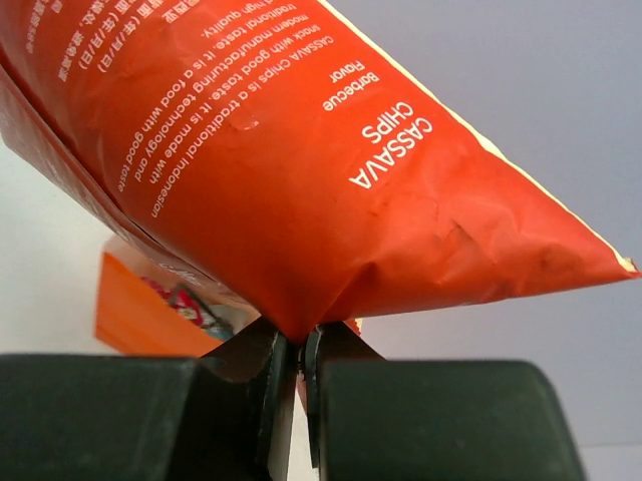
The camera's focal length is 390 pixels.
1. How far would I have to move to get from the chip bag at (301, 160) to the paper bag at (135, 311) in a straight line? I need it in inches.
roughly 14.2 in
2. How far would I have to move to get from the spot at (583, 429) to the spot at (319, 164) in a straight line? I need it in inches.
roughly 23.5 in
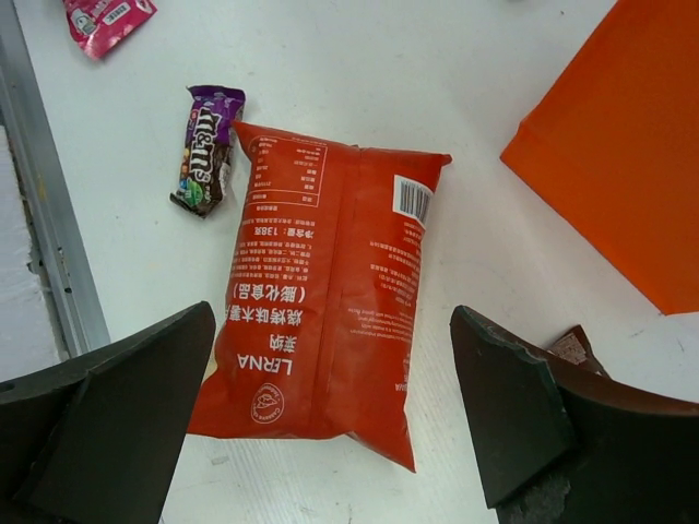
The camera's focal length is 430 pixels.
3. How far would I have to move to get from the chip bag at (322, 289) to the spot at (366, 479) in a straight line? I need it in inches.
roughly 6.8 in
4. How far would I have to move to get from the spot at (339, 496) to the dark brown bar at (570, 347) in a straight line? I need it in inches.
roughly 9.0 in
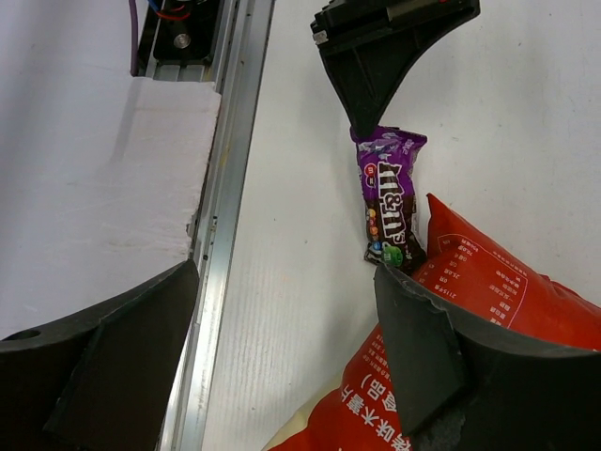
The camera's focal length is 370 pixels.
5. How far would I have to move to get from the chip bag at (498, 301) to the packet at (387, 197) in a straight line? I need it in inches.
roughly 4.5 in
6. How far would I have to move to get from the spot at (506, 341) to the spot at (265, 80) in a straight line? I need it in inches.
roughly 15.0 in
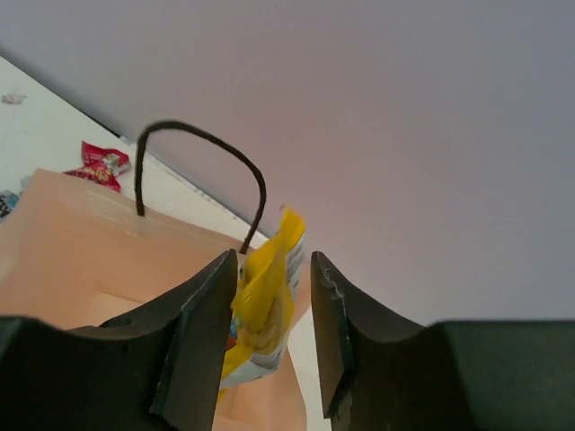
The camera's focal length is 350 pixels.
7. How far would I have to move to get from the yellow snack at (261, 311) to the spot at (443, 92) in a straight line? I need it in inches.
roughly 9.5 in
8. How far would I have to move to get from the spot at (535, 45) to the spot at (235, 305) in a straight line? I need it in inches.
roughly 10.2 in
